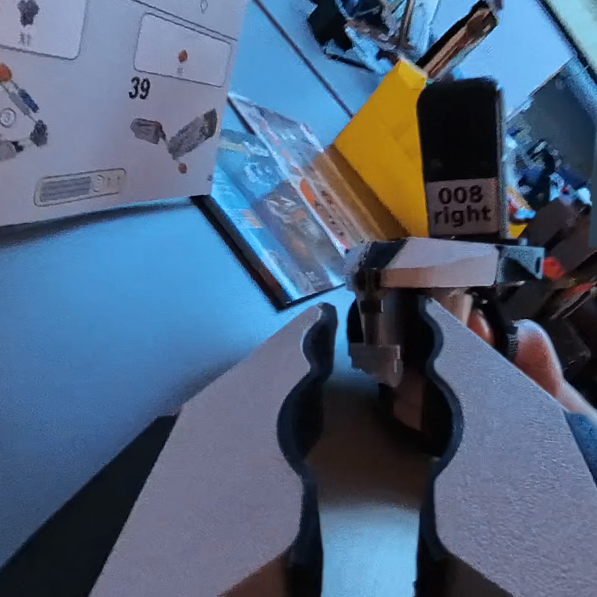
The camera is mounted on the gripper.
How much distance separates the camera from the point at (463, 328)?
About 0.114 metres from the camera.
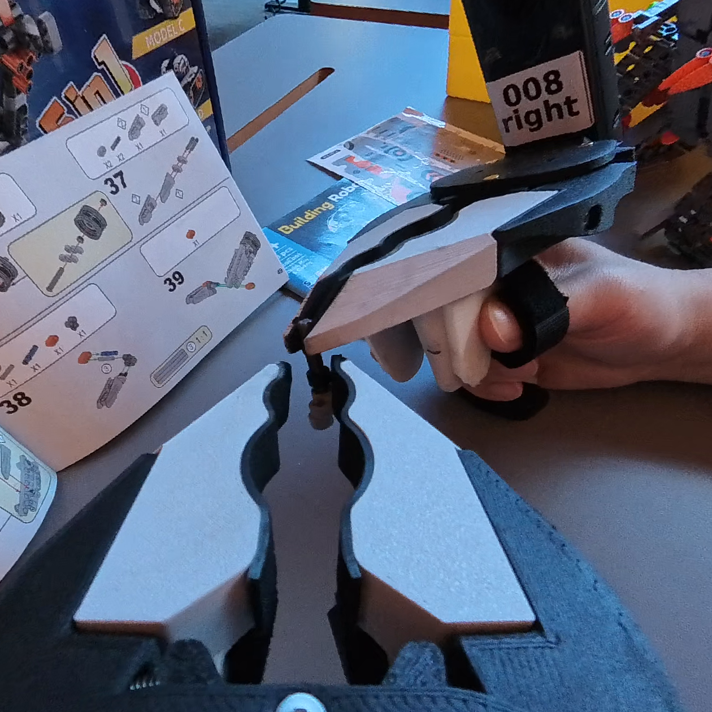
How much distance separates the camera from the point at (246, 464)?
About 0.089 metres from the camera.
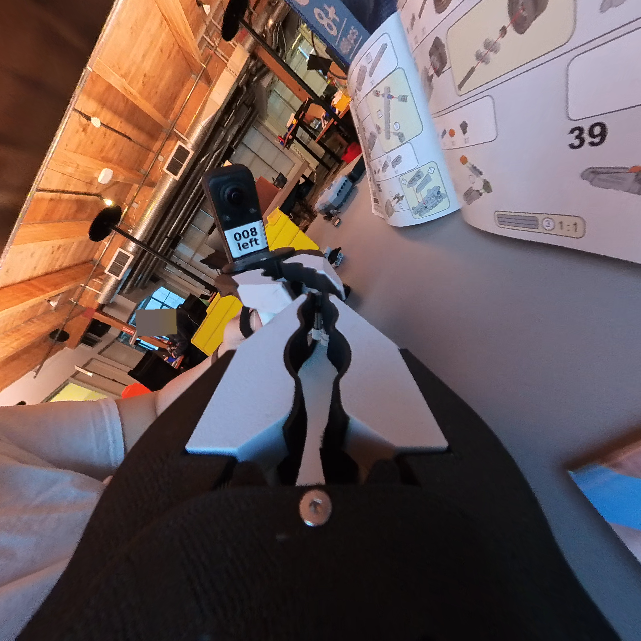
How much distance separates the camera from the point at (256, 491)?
About 0.053 metres from the camera.
